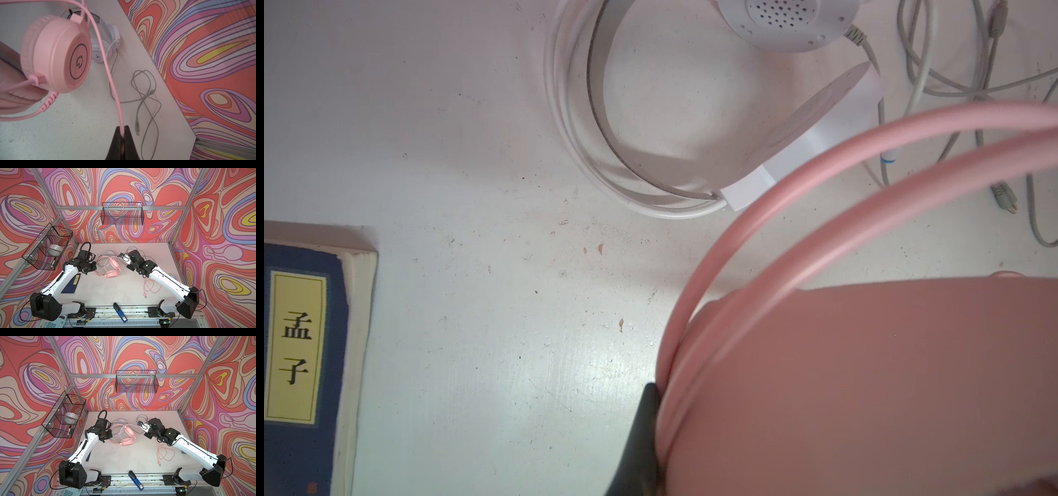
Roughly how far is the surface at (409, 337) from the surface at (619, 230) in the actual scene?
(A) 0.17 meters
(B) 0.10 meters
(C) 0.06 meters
A
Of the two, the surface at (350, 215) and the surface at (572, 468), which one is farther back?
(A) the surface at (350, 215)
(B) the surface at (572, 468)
B
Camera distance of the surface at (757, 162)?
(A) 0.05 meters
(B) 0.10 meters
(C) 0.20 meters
C
